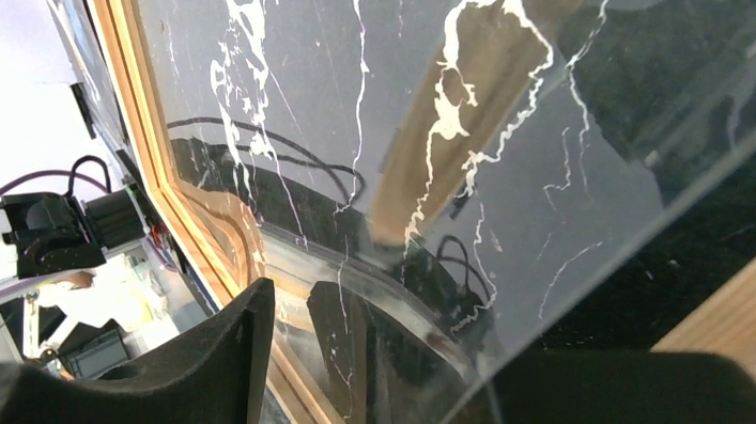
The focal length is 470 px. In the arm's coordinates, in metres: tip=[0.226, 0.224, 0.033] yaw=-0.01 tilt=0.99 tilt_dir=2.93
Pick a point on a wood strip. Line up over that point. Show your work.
Wood strip: pixel (301, 397)
Where the gripper would land: (360, 261)
Offset right in the picture ≈ -0.039 m
Offset up in the picture ≈ -0.136 m
Picture right, in the arm's axes = (cos(yaw), sin(yaw)) = (cos(-0.01), sin(-0.01)) = (1.000, -0.010)
Picture up, in the arm's axes = (-sin(yaw), cos(yaw)) = (0.010, 1.000)
Move = offset right × picture right + offset up × picture up = -0.039 × (1.000, -0.010) + (-0.136) × (0.010, 1.000) = (-0.040, -0.136) m
Goal = tip + move = (0.226, 0.224) + (-0.040, -0.136) = (0.186, 0.088) m
Distance to move = √((-0.040)² + (-0.136)²) = 0.142 m
Lined up before the move (within 0.02 m)? 0.142 ≥ 0.02, so no
